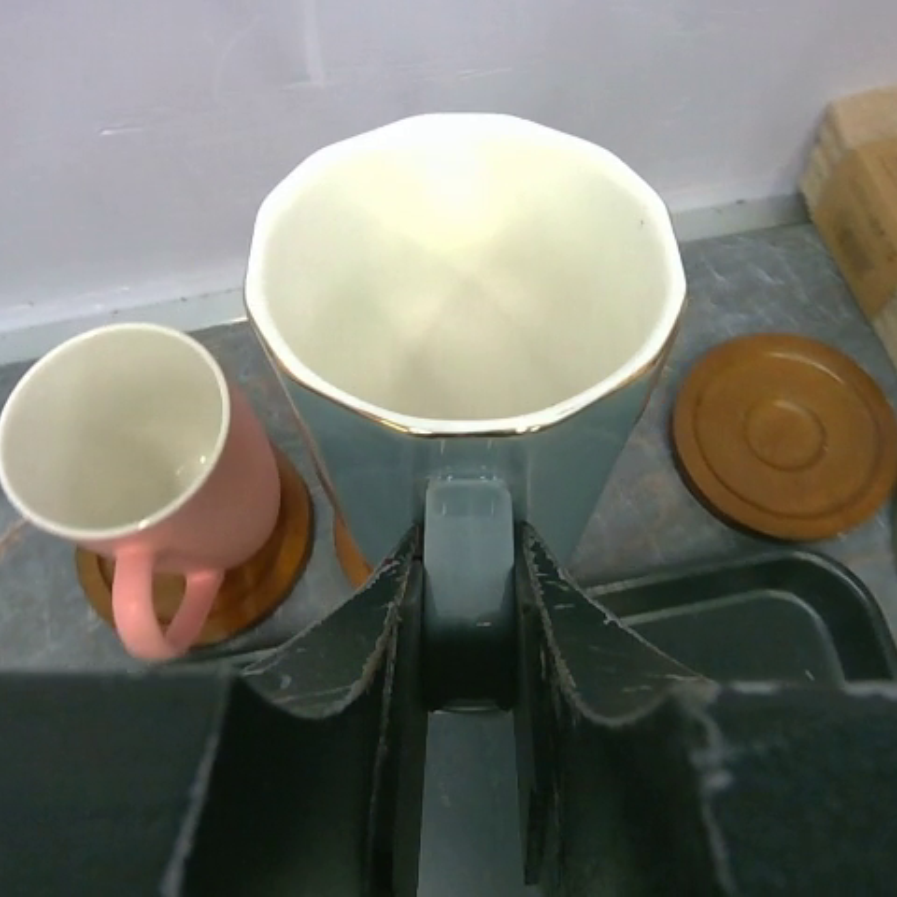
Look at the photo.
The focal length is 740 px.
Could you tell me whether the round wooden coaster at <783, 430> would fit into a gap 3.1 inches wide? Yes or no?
no
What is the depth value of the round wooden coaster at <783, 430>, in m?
About 0.360 metres.
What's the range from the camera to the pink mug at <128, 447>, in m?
The depth is 0.317 metres.
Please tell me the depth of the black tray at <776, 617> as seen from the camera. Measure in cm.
That's 33.0 centimetres.
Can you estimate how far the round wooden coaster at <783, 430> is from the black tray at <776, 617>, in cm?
9.2 centimetres
